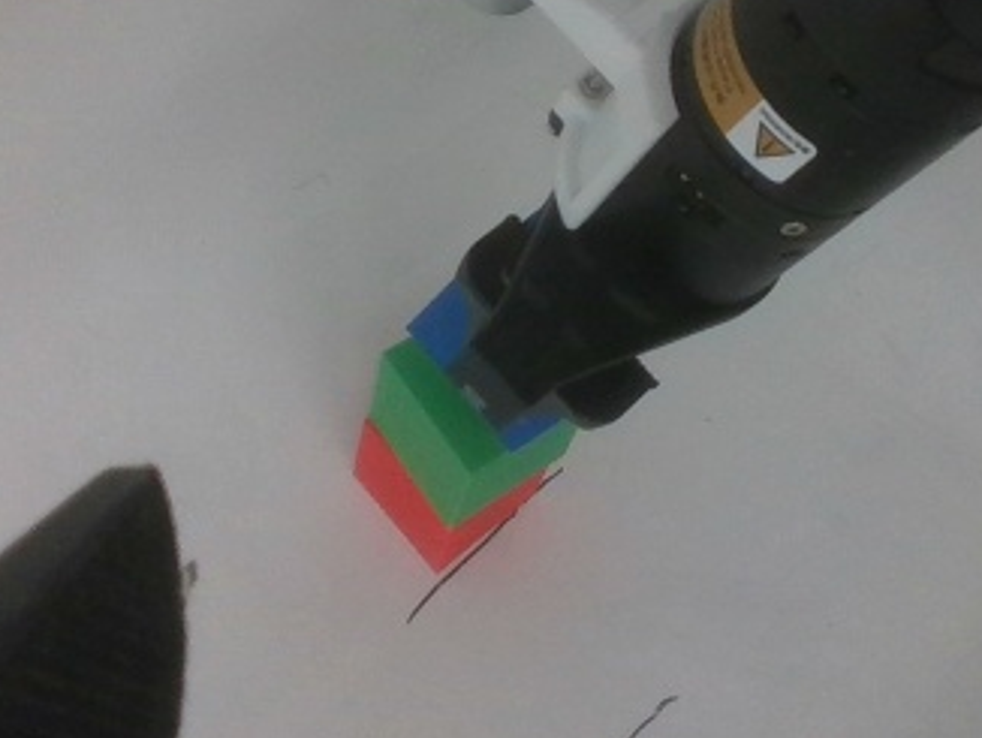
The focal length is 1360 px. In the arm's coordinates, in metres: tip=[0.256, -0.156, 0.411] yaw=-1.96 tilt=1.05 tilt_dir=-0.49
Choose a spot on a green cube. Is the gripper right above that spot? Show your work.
Green cube: pixel (453, 453)
Spot straight below the gripper: below the picture
Gap right in the picture ~ 0.006 m
Gap up in the picture ~ 0.156 m
Picture right, in the arm's axes = (cos(yaw), sin(yaw)) = (cos(-1.96), sin(-1.96)) = (-0.379, -0.925)
Picture up, in the arm's axes = (-sin(yaw), cos(yaw)) = (0.925, -0.379)
Move = gap right * picture right + gap up * picture up = 0.006 * (-0.379, -0.925) + 0.156 * (0.925, -0.379) = (0.142, -0.065) m
Goal = tip + move = (0.256, -0.156) + (0.142, -0.065) = (0.398, -0.221) m
Distance to move = sqrt(0.142**2 + (-0.065)**2) = 0.156 m
Lined up (within 0.02 m)? 0.156 >= 0.02, so no
